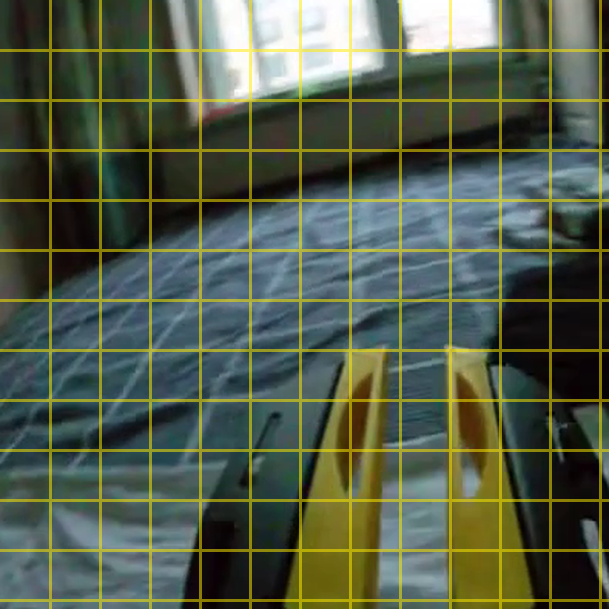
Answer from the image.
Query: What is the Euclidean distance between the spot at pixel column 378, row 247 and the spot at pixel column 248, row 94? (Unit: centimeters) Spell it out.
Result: two hundred centimetres
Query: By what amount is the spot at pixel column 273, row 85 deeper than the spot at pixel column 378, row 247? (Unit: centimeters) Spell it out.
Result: one hundred forty-seven centimetres
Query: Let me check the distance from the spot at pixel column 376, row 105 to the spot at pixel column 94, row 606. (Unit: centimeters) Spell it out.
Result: two hundred forty-three centimetres
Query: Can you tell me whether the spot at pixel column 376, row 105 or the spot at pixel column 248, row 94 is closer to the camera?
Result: the spot at pixel column 376, row 105
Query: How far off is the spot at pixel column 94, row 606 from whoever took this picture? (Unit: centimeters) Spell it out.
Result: thirty-seven centimetres
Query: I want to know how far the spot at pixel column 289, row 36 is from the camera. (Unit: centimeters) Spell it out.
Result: two hundred forty-nine centimetres
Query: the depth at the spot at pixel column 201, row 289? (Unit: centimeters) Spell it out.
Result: one hundred twenty-six centimetres
